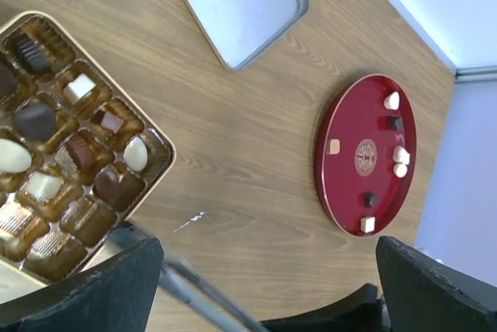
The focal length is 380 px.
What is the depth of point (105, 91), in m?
0.355
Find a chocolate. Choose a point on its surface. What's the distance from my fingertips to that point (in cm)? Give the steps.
Where the fingertips would meet: pixel (266, 240), depth: about 14.9 cm
Chocolate: pixel (35, 120), depth: about 33.7 cm
Ahead = object depth - fingertip depth = 33.7 - 14.9 = 18.8 cm
Right of the fingertips: about -21.1 cm
Down from the fingertips: about -8.6 cm
Distance = sqrt(ahead^2 + right^2 + down^2) = sqrt(18.8^2 + (-21.1)^2 + (-8.6)^2) = 29.5 cm
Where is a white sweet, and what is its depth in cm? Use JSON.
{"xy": [5, 154], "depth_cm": 32.7}
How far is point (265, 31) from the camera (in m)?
0.522
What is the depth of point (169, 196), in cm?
46.6
